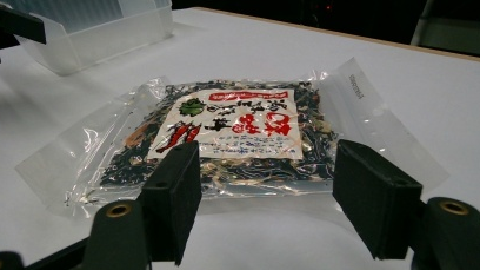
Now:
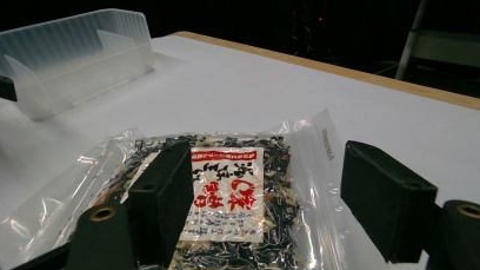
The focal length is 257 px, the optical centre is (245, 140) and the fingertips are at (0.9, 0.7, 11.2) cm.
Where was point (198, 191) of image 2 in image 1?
[234, 121]
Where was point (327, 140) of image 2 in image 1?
[355, 83]
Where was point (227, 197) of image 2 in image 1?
[263, 126]
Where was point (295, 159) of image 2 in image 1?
[325, 99]
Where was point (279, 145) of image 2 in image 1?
[308, 89]
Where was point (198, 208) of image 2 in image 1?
[236, 133]
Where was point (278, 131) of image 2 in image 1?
[305, 78]
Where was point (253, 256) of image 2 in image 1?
[294, 169]
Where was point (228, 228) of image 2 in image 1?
[268, 148]
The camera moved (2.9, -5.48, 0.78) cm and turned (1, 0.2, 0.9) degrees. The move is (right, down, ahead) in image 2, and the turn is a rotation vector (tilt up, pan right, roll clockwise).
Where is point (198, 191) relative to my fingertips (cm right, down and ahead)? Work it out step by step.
In image 1: (234, 121)
Lens distortion: small
Corrected for the turn = (234, 121) rotated by (-1, -0.2, -0.9) degrees = (233, 126)
Parallax in y = 126 - 191 = -65 px
Pixels from centre = 126 - 140 = -14 px
Depth = (focal length * move down - pixels from centre * move ahead) / parallax = (257 * (-5.48) - (-14) * 0.78) / (-65) = (-1408.36 - (-10.92)) / (-65) = -1397.44 / (-65) = 21.5 cm
Right of the camera = (x - centre x) * depth / focal length = (198 - 245) * 21.5 / 257 = -3.9 cm
Down from the camera = (y - centre y) * depth / focal length = (191 - 140) * 21.5 / 257 = 4.3 cm
Offset = (right, down, depth) - fingertips = (-3.9, 4.3, 21.5) - (0.9, 0.7, 11.2) = (-4.8, 3.6, 10.3) cm
If I closed now, would that point be between the fingertips? no
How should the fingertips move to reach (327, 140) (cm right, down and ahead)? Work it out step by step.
In image 1: (355, 83)
Lens distortion: small
Corrected for the turn = (355, 83) rotated by (-1, -0.2, -0.9) degrees = (353, 86)
Parallax in y = 86 - 140 = -54 px
Pixels from centre = 86 - 140 = -54 px
Depth = (focal length * move down - pixels from centre * move ahead) / parallax = (257 * (-5.48) - (-54) * 0.78) / (-54) = (-1408.36 - (-42.12)) / (-54) = -1366.24 / (-54) = 25.3 cm
Right of the camera = (x - centre x) * depth / focal length = (327 - 245) * 25.3 / 257 = 8.1 cm
Down from the camera = (y - centre y) * depth / focal length = (140 - 140) * 25.3 / 257 = 0.0 cm
Offset = (right, down, depth) - fingertips = (8.1, 0.0, 25.3) - (0.9, 0.7, 11.2) = (7.2, -0.7, 14.1) cm
If I closed now, would that point be between the fingertips? no
